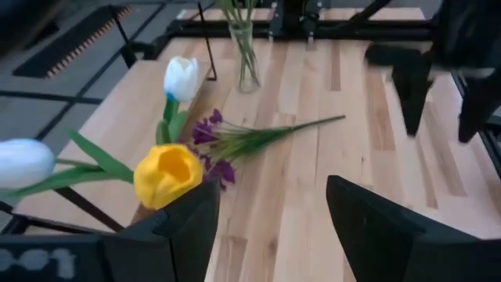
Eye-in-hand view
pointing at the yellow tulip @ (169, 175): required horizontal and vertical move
Left 4.9 cm, up 0.0 cm.
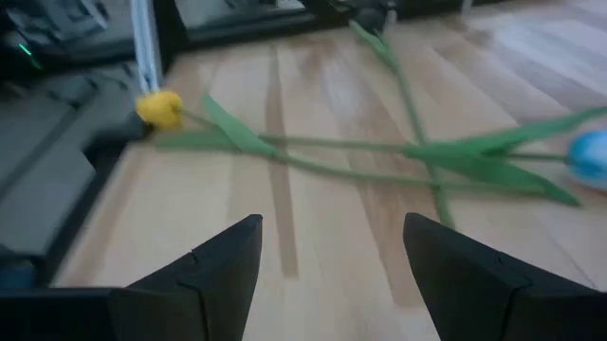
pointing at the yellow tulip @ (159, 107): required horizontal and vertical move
Left 14.0 cm, up 1.3 cm.
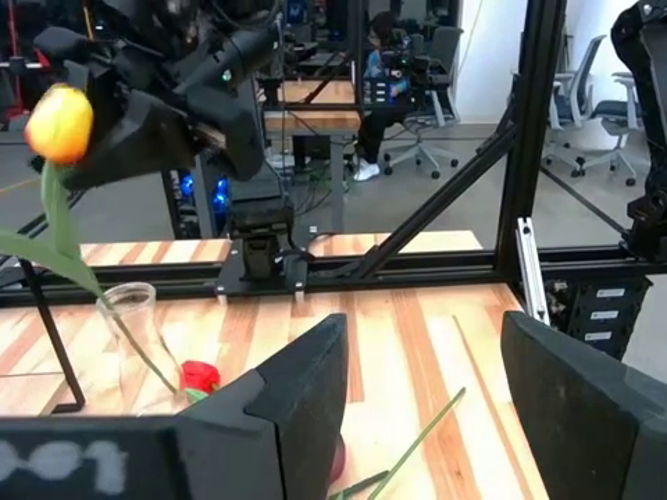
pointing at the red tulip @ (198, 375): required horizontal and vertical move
Left 20.6 cm, down 21.9 cm.
